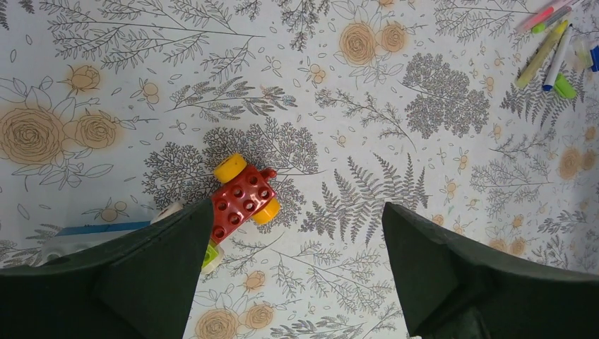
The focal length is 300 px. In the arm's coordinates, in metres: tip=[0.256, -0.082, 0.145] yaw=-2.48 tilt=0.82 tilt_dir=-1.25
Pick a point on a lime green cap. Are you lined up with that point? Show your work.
Lime green cap: at (562, 86)
Where the gripper would land if lowered vertically: (254, 181)
Gap right in the picture ~ 0.402 m
Gap up in the picture ~ 0.101 m
Picture right, in the arm's axes = (cos(yaw), sin(yaw)) = (cos(-2.48), sin(-2.48)) = (-0.789, -0.614)
Picture up, in the arm's axes = (-sin(yaw), cos(yaw)) = (0.614, -0.789)
Move = gap right * picture right + gap up * picture up = 0.402 * (-0.789, -0.614) + 0.101 * (0.614, -0.789) = (-0.255, -0.327) m
New position = tip + move = (0.256, -0.082) + (-0.255, -0.327) = (0.001, -0.409) m
Distance to move = sqrt((-0.255)**2 + (-0.327)**2) = 0.415 m
Lined up (within 0.02 m)? 0.415 >= 0.02, so no
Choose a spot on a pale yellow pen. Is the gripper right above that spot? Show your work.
Pale yellow pen: at (523, 80)
Where the gripper would land if lowered vertically: (254, 181)
Gap right in the picture ~ 0.335 m
Gap up in the picture ~ 0.105 m
Picture right, in the arm's axes = (cos(yaw), sin(yaw)) = (cos(-2.48), sin(-2.48)) = (-0.789, -0.614)
Picture up, in the arm's axes = (-sin(yaw), cos(yaw)) = (0.614, -0.789)
Move = gap right * picture right + gap up * picture up = 0.335 * (-0.789, -0.614) + 0.105 * (0.614, -0.789) = (-0.200, -0.289) m
New position = tip + move = (0.256, -0.082) + (-0.200, -0.289) = (0.056, -0.371) m
Distance to move = sqrt((-0.200)**2 + (-0.289)**2) = 0.351 m
Lined up (within 0.02 m)? 0.351 >= 0.02, so no
